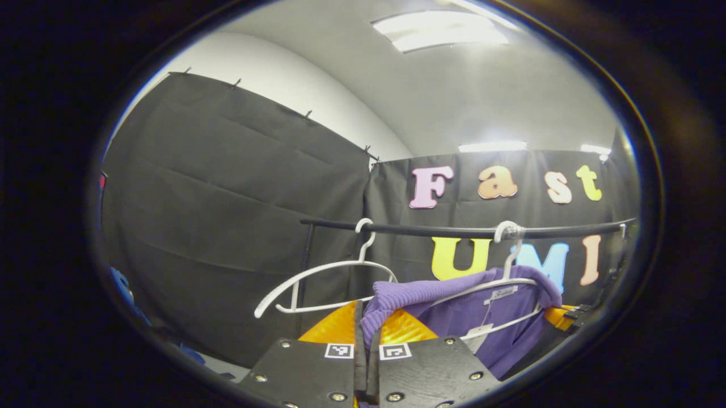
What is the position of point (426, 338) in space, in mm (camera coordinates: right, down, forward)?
(36, 83, 71)

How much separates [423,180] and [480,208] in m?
0.408

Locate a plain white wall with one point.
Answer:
(295,90)

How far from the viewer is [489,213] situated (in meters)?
0.796

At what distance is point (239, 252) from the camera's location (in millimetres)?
656

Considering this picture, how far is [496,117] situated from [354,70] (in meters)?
1.944

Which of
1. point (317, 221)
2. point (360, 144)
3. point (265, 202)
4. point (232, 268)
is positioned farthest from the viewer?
point (360, 144)

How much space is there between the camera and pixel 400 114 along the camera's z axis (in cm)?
211.8

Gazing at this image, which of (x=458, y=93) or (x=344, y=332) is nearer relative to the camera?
(x=344, y=332)

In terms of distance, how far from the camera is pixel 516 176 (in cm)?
75.6

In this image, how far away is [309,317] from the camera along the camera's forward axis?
0.782 m

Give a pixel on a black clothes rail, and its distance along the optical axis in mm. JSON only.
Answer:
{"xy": [454, 231], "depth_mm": 277}

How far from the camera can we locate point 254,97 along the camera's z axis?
78.8 cm

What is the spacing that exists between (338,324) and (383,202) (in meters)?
1.093

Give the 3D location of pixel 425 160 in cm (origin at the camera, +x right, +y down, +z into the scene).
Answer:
(42.9, -36.8, 116.1)

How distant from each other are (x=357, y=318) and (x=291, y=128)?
1178 millimetres

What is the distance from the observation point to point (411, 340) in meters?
0.070

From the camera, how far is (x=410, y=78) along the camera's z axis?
1.506 metres
